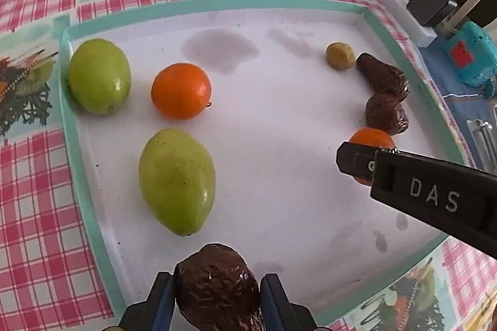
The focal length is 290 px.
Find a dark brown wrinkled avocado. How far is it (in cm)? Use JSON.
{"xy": [219, 301], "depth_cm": 10.9}
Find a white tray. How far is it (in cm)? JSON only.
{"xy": [283, 175], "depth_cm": 17.8}
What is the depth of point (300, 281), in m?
0.163
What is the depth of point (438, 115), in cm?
19.8
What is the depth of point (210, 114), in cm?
18.0
